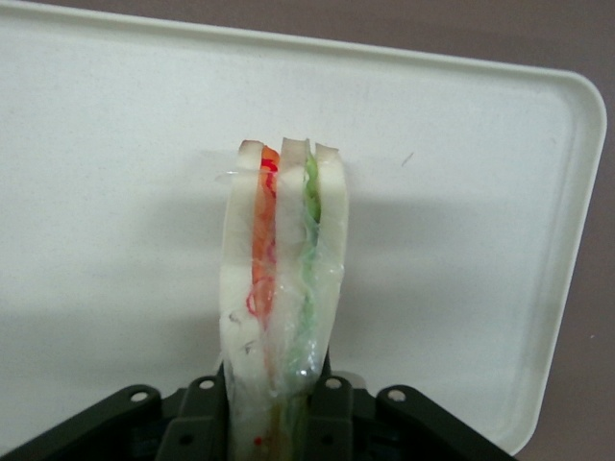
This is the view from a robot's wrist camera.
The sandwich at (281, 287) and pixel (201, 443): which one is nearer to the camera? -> Of the sandwich at (281, 287) and pixel (201, 443), the camera is closer to pixel (201, 443).
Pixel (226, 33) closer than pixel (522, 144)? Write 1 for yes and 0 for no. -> 1
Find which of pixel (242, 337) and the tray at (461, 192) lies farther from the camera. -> Looking at pixel (242, 337) and the tray at (461, 192), the one further back is the tray at (461, 192).
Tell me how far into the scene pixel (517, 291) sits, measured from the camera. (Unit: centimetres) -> Relative to the camera, pixel (517, 291) sits at a depth of 23.6 cm.
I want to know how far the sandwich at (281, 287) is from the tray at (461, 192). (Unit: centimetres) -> The sandwich at (281, 287) and the tray at (461, 192) are 14.3 cm apart.
